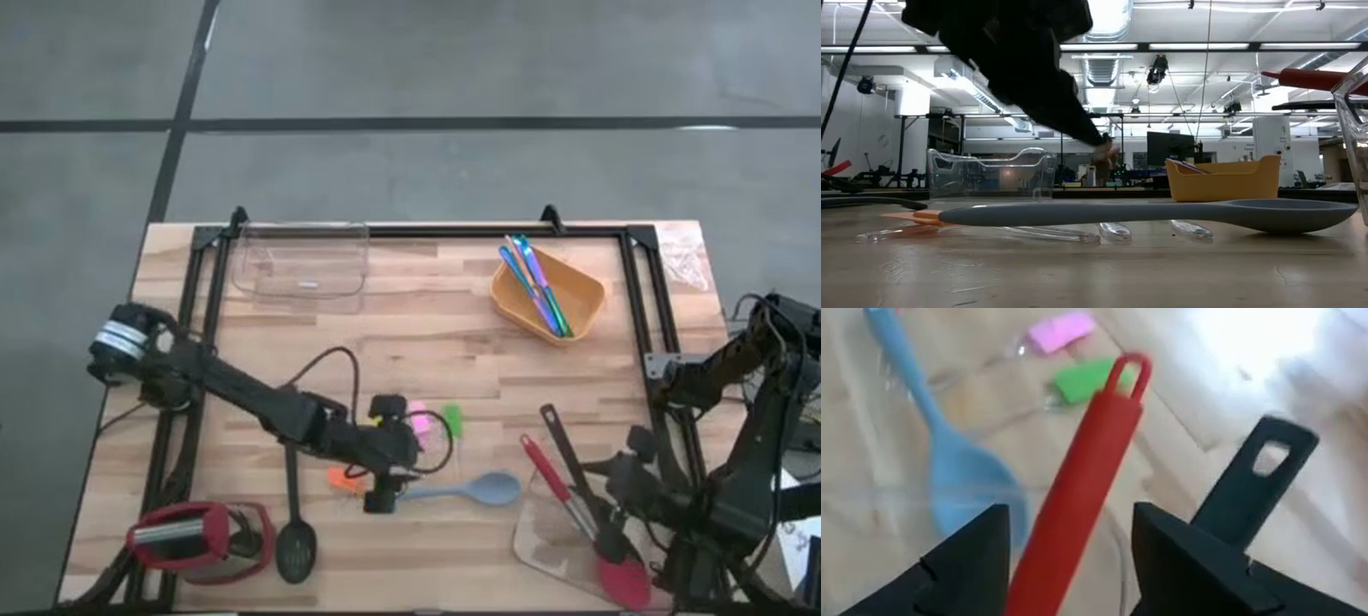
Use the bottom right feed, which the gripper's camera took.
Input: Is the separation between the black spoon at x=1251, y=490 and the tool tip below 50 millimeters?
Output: No.
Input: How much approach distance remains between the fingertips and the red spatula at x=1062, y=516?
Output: About 6.0 centimeters.
